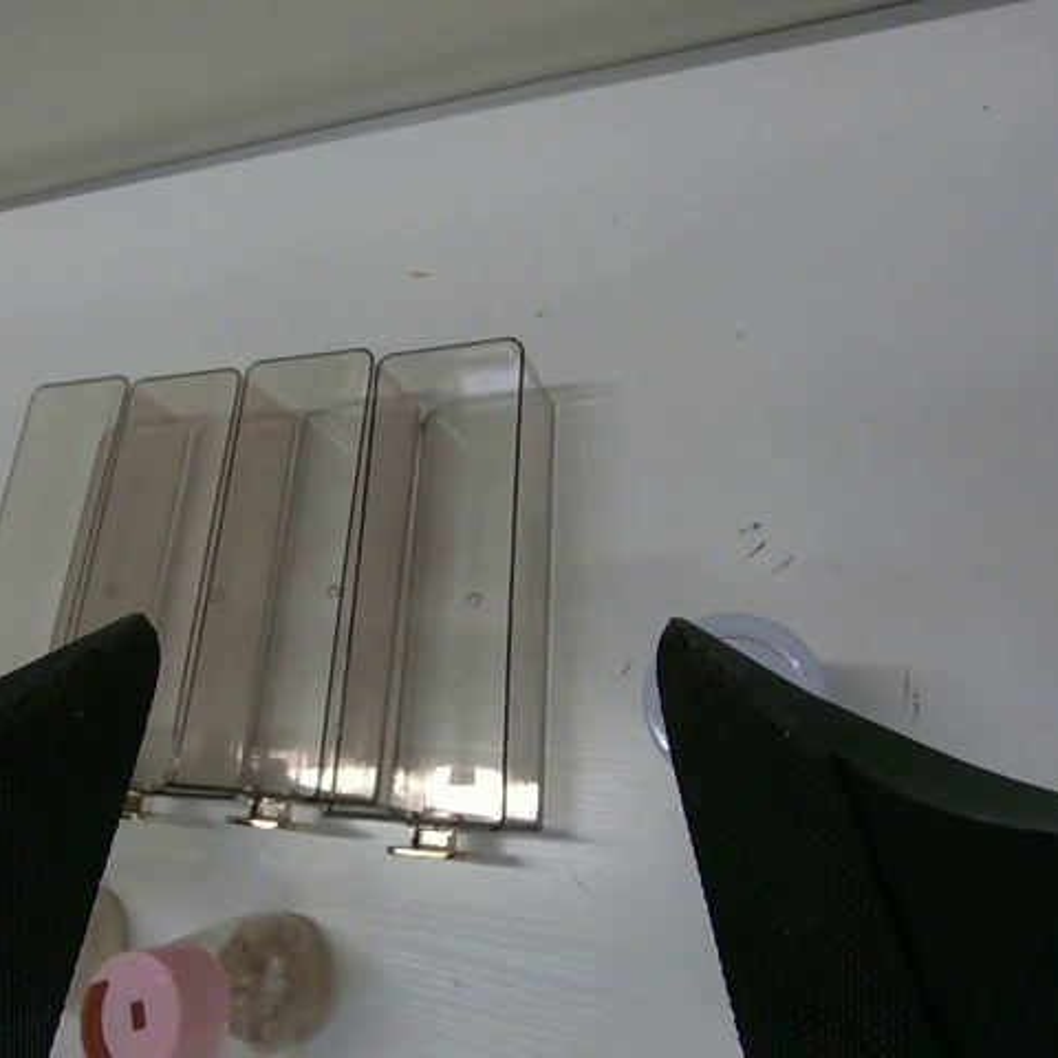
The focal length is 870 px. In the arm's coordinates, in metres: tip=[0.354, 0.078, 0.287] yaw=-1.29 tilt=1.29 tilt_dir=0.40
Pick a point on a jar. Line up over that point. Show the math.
Jar: at (245, 986)
Where the gripper would land: (660, 784)
Gap right in the image ~ -0.168 m
Gap up in the image ~ -0.082 m
Image right, in the arm's axes = (cos(yaw), sin(yaw)) = (cos(-1.29), sin(-1.29)) = (0.277, -0.961)
Image up, in the arm's axes = (-sin(yaw), cos(yaw)) = (0.961, 0.277)
Move = gap right * image right + gap up * image up = -0.168 * (0.277, -0.961) + (-0.082) * (0.961, 0.277) = (-0.125, 0.139) m
Goal = tip + move = (0.354, 0.078) + (-0.125, 0.139) = (0.229, 0.217) m
Distance to move = sqrt((-0.125)**2 + 0.139**2) = 0.187 m
Lined up already (within 0.02 m)? 0.187 >= 0.02, so no
